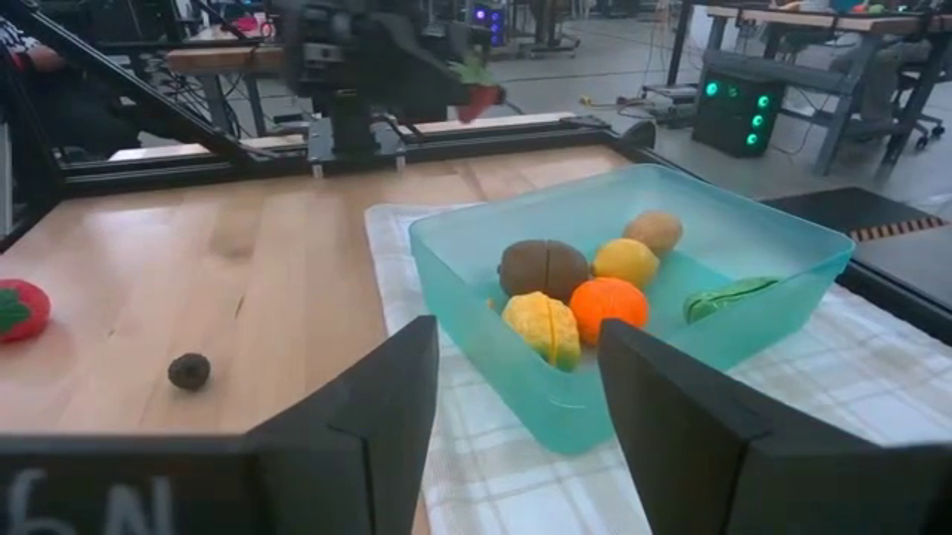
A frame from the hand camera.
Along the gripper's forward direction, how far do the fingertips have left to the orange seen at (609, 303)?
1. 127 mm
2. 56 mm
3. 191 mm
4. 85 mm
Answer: 3.
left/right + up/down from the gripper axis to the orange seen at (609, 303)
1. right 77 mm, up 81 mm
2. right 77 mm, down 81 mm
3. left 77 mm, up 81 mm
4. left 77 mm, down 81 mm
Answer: 2.
